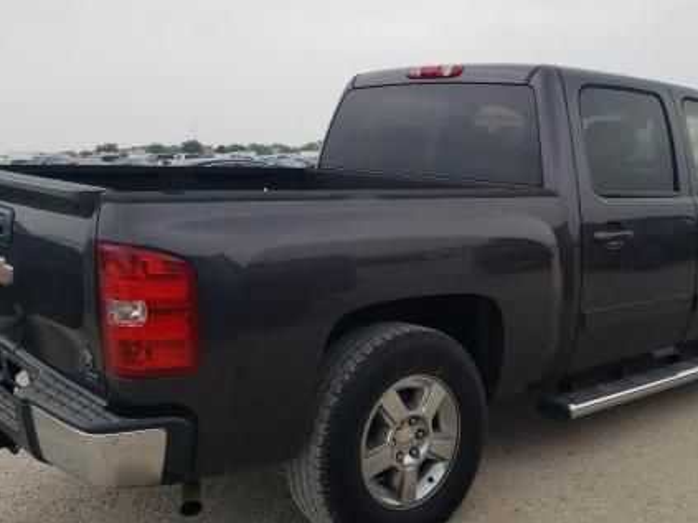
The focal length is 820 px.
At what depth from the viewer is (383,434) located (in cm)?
290

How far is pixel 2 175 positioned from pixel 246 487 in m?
1.60

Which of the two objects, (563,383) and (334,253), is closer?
(334,253)

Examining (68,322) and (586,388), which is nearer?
(68,322)

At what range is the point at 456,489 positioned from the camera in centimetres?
311

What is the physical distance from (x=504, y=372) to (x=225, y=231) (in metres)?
1.40

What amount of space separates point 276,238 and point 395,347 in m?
0.60

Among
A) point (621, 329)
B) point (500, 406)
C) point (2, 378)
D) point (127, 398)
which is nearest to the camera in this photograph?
point (127, 398)

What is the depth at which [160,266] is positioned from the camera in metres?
2.35

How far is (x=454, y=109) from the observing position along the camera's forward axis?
3.89m

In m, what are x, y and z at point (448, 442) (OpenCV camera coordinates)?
(0.37, 0.68, 3.06)

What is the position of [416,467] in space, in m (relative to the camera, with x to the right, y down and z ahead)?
(0.25, 0.75, 2.98)

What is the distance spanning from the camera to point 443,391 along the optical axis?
3.01 metres

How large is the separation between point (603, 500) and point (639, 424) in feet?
3.41

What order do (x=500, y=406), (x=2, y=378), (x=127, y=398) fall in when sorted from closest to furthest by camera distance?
(x=127, y=398), (x=2, y=378), (x=500, y=406)

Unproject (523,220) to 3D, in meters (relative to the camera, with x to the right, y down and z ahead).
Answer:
(0.69, -0.16, 3.23)

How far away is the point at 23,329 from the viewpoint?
293cm

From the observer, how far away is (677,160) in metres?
4.04

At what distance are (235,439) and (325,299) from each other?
1.70 ft

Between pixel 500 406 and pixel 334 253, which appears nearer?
pixel 334 253

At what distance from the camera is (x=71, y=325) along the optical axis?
260 cm

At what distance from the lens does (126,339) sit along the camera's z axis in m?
2.38

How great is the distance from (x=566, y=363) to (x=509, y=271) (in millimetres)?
679
